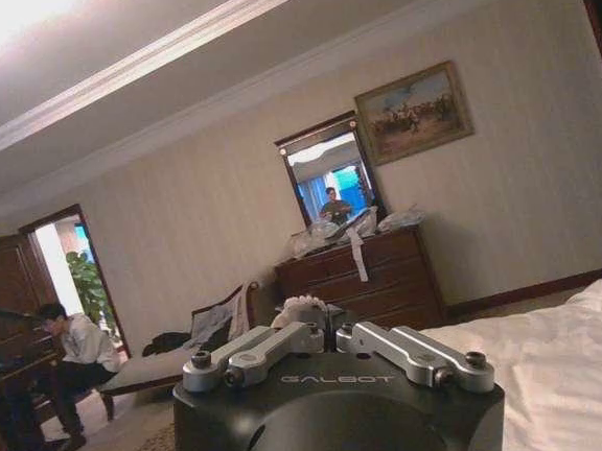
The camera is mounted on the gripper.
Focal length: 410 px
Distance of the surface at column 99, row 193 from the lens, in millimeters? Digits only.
4384
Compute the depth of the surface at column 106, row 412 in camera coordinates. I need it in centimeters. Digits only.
391.0
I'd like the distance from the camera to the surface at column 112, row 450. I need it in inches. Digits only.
119.2
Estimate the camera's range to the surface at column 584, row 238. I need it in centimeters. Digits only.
314.0
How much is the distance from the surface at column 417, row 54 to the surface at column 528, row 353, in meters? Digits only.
2.787
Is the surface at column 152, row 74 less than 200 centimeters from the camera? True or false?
False.
